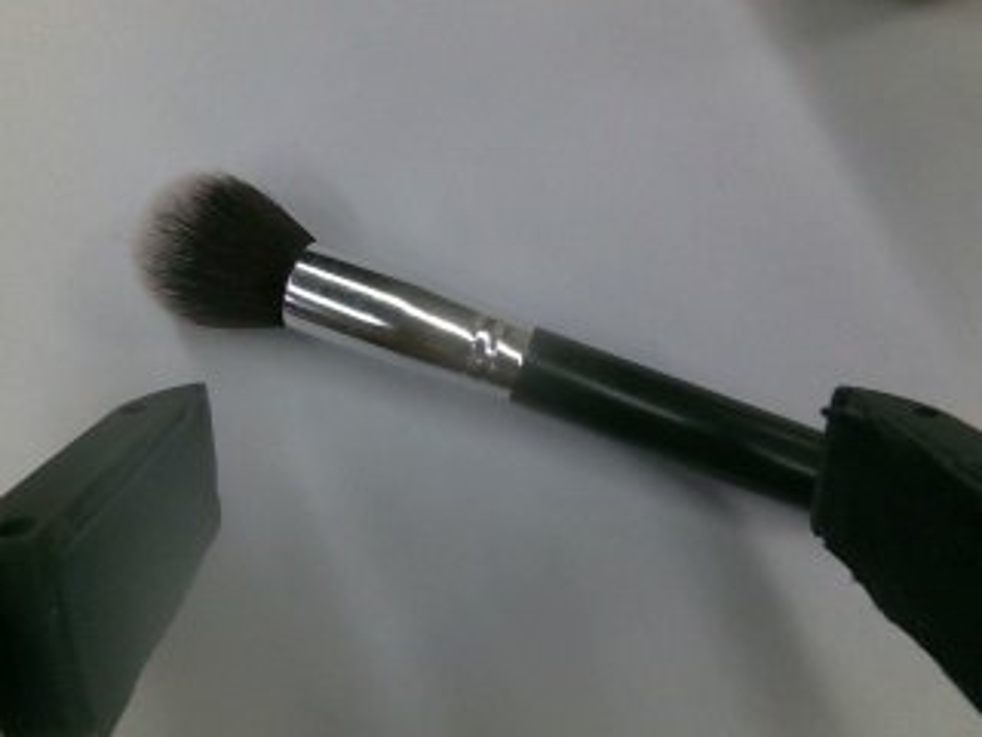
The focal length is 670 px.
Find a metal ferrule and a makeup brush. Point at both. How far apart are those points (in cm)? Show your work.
Metal ferrule: at (348, 305), depth ≈ 13.8 cm
Makeup brush: at (240, 268), depth ≈ 13.6 cm
Offset across the image ≈ 2.3 cm
Depth offset = 13.8 - 13.6 = 0.2 cm
Total distance = √(offset across the image² + depth offset²) = √(2.3² + 0.2²) = 2.3 cm
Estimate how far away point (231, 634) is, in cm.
15.4
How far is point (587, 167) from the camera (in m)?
0.151
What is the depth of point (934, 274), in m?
0.140
